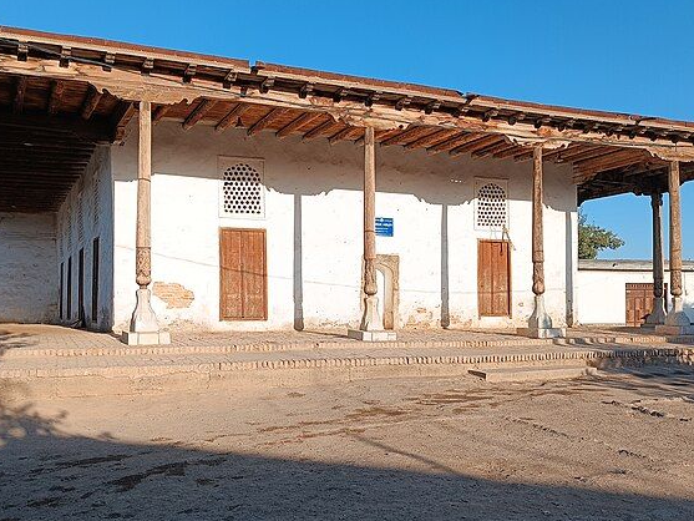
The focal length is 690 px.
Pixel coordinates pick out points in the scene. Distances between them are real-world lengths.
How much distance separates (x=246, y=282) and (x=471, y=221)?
207 inches

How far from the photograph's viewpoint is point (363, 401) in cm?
725

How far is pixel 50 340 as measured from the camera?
10339 mm

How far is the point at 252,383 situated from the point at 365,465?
148 inches

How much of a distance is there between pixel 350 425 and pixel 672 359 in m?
6.87

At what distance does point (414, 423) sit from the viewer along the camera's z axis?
6036 millimetres

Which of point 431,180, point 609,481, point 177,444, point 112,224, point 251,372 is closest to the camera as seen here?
point 609,481

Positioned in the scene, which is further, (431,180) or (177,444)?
(431,180)

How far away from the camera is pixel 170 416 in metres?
6.47

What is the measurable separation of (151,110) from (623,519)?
9097mm

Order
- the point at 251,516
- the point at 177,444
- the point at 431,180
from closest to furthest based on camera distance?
the point at 251,516
the point at 177,444
the point at 431,180

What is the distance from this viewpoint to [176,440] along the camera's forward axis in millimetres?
5490

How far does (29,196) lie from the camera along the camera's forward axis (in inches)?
749

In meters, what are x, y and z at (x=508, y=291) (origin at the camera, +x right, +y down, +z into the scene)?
(3.57, 0.68, 15.29)

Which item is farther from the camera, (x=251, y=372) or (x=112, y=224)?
(x=112, y=224)

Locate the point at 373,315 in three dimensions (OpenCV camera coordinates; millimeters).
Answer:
(422, 903, 11127)

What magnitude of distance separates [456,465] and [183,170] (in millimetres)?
9287

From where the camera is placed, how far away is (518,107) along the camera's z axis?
12.6 meters

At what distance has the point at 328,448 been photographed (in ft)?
16.8

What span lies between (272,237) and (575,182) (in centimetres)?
770

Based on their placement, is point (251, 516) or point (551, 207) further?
point (551, 207)

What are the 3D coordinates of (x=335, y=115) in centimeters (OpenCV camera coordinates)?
(-19, -238, 1145)

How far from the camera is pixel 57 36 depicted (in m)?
9.27
